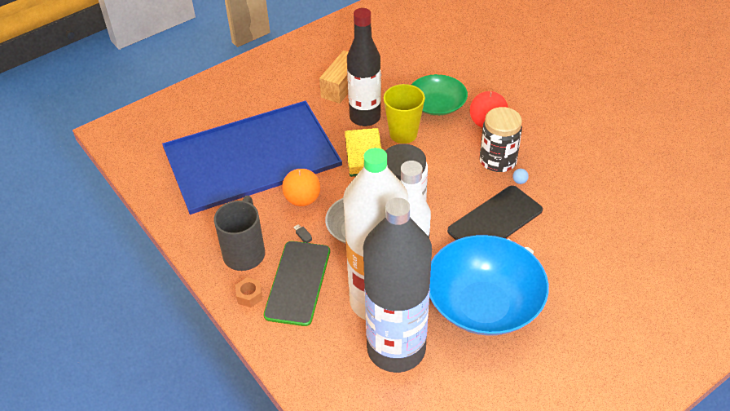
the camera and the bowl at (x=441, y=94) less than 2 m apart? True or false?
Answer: True.
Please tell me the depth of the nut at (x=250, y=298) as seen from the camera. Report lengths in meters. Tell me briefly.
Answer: Its depth is about 1.27 m.
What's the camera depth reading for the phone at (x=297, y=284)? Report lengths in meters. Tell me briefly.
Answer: It's 1.31 m away.
